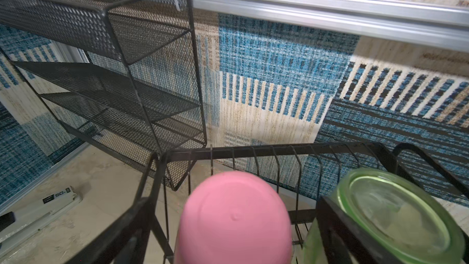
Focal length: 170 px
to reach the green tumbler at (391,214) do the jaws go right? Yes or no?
Yes.
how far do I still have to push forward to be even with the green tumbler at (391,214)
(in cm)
1.4
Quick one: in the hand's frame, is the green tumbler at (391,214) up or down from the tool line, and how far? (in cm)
2.3 down
